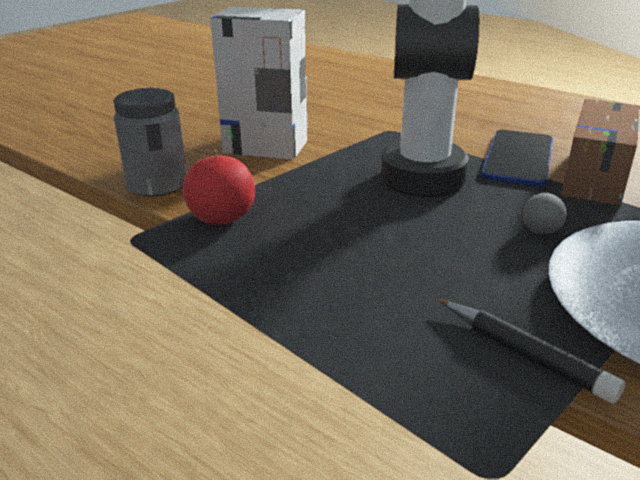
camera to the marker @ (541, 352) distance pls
451 millimeters
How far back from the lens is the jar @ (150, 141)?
664 millimeters
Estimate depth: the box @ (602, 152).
658 millimeters
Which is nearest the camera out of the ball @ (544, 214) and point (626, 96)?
the ball @ (544, 214)
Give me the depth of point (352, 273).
567 millimeters
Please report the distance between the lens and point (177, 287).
1786 millimeters
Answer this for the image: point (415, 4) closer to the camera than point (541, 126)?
yes
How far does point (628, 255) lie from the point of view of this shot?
576 millimeters
